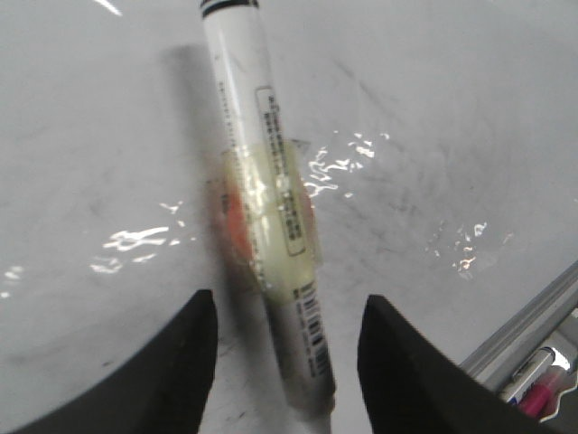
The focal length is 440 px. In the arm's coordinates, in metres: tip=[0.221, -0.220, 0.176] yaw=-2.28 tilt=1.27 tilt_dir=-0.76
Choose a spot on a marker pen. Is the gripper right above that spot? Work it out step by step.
Marker pen: pixel (263, 208)
Where the gripper would land: (287, 325)
Gap right in the image ≈ -0.012 m
Gap up in the image ≈ 0.014 m
Image right, in the arm's axes = (cos(yaw), sin(yaw)) = (cos(-2.28), sin(-2.28)) = (-0.651, -0.759)
Image up, in the arm's axes = (-sin(yaw), cos(yaw)) = (0.759, -0.651)
Move = gap right × image right + gap up × image up = -0.012 × (-0.651, -0.759) + 0.014 × (0.759, -0.651) = (0.018, 0.000) m
Target = tip + move = (0.221, -0.220) + (0.018, 0.000) = (0.239, -0.220) m
Length of the move = √(0.018² + 0.000²) = 0.018 m
Lined up (within 0.02 m)? 0.018 < 0.02, so yes
